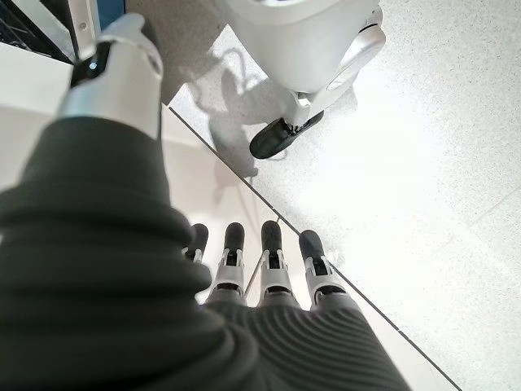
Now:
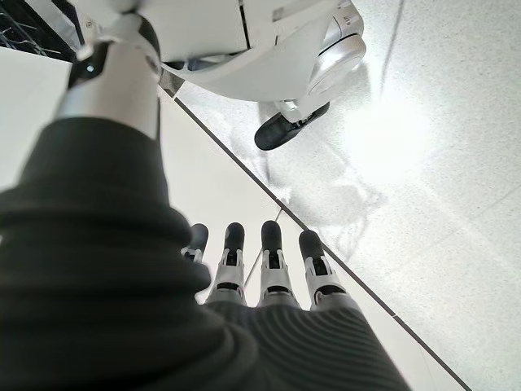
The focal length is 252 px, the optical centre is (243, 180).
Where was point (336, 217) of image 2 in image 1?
[334, 227]
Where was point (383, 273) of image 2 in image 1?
[385, 284]
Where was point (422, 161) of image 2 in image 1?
[418, 168]
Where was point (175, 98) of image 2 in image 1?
[169, 107]
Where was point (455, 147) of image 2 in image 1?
[449, 153]
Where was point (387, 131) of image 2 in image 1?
[381, 138]
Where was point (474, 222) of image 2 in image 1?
[472, 229]
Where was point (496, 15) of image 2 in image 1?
[481, 26]
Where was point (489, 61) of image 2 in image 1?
[477, 69]
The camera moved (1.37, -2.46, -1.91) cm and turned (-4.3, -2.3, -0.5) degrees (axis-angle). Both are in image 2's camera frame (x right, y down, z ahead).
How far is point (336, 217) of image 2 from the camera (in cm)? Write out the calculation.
In image 1: (334, 227)
Lens distortion: small
Without the rotation = (334, 227) rotated by (4.3, 2.3, 0.5) degrees = (344, 209)
Disparity in x = 344 - 336 = 8 px, too small to triangulate
Depth ≈ 63.0 cm
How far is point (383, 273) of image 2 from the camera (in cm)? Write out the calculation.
In image 1: (385, 284)
Lens distortion: too large to triangulate
Depth ≈ 62.4 cm
